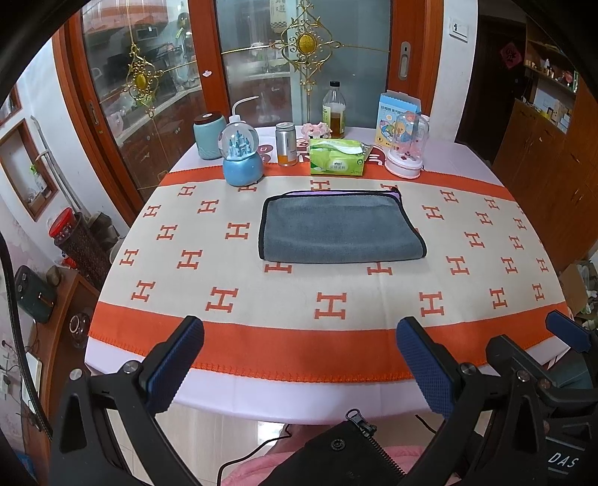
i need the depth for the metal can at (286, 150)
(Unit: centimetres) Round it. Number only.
55

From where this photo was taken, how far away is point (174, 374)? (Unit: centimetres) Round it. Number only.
8

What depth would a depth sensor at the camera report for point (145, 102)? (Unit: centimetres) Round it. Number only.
69

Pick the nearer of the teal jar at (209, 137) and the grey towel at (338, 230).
grey towel

